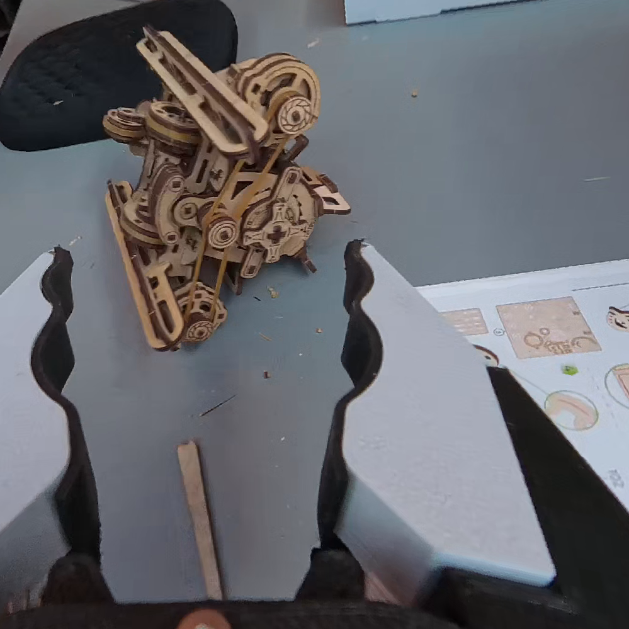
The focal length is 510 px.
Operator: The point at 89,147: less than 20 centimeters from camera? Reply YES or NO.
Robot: NO
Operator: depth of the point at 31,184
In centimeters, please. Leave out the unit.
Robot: 30.6
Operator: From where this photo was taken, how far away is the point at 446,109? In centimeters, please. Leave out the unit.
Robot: 28.7
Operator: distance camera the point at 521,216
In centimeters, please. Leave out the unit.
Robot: 24.9
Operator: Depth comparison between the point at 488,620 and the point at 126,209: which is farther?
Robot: point at 126,209
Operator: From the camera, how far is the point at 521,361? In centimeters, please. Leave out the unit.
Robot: 21.0
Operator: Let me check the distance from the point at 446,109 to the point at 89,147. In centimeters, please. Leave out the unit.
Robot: 22.2
